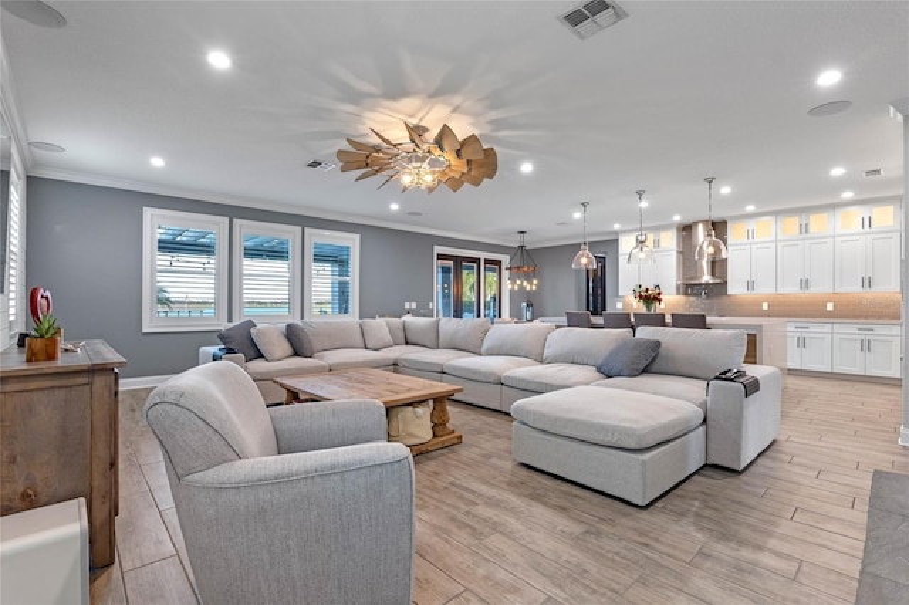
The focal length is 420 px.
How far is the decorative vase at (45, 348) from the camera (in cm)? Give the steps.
Edges: (25, 348), (60, 348)
Real size ≈ 15.3 cm
Size in pixels = 60 - 25 = 35 px
Depth = focal length × real size / size in pixels = 420 × 15.3 / 35 = 183.6 cm
